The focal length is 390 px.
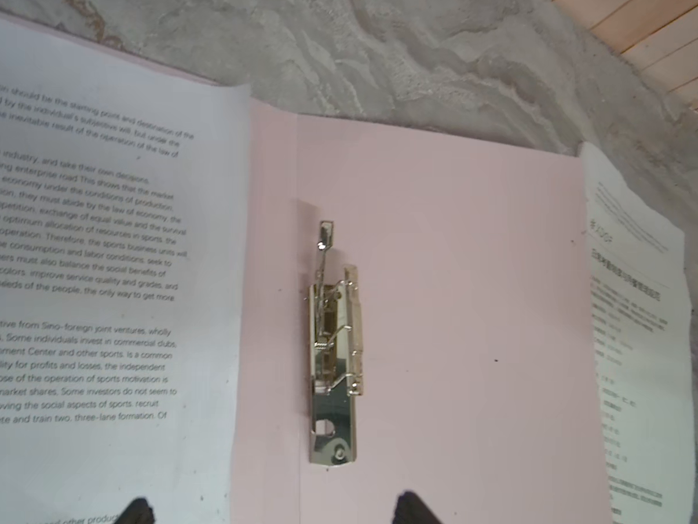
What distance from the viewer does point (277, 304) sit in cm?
22.1

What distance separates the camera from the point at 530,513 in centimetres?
30.8

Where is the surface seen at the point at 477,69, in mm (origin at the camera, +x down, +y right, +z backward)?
(-152, 104, -375)

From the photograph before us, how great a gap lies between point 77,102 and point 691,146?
0.704m

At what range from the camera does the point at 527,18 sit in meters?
0.436

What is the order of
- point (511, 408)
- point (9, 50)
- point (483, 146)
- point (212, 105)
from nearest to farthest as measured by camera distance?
point (9, 50), point (212, 105), point (511, 408), point (483, 146)

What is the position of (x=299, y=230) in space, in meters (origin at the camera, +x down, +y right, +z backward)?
(-0.017, -0.032, -0.238)

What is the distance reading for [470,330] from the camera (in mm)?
305

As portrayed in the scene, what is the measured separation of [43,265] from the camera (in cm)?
15.6

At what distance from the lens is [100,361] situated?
162mm

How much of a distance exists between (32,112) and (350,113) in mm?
191

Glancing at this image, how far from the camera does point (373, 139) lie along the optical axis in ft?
0.947

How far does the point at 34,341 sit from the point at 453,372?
0.256 meters

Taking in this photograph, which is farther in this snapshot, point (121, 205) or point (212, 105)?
point (212, 105)

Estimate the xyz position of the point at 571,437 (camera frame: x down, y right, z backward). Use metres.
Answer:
(0.138, 0.180, -0.355)

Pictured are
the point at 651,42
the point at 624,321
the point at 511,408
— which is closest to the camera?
the point at 511,408

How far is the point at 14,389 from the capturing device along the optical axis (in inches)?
5.53

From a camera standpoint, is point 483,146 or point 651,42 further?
point 651,42

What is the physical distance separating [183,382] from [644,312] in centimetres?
47.1

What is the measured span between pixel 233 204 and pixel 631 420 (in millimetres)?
417

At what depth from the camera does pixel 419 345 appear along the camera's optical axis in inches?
10.80

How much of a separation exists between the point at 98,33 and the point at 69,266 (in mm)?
118

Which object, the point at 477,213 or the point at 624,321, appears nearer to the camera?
the point at 477,213
